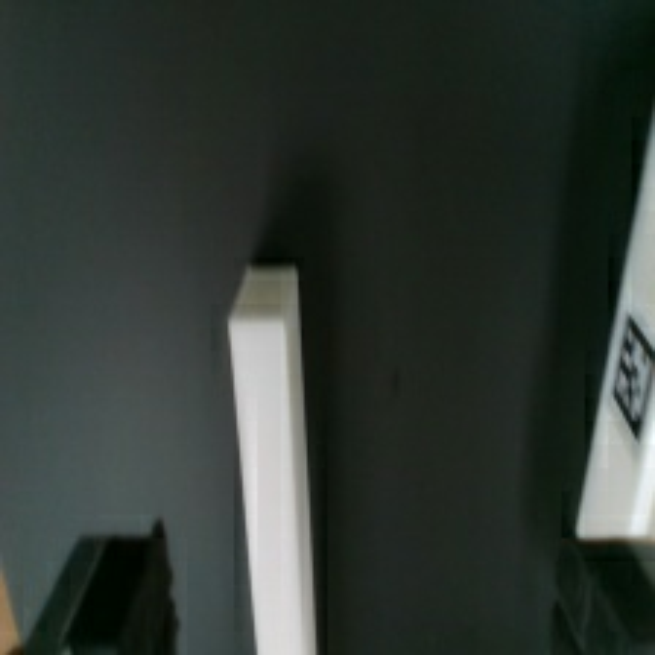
Give the depth of the spot at pixel 252,463 relative to the camera.
Around 17.8 centimeters
need distance the spot at pixel 481,48 to the spot at pixel 270,176
Around 8.3 centimeters
What's the range from the camera to the spot at pixel 481,48?
Around 16.7 centimeters
What's the z-distance of the spot at pixel 270,176 from the camera?
Around 18.4 centimeters
From where this photo was taken, how far away is the spot at pixel 308,258?
Around 19.0 centimeters
Checking: how far is the spot at pixel 349,586 from the spot at pixel 378,244?
Around 9.9 centimeters
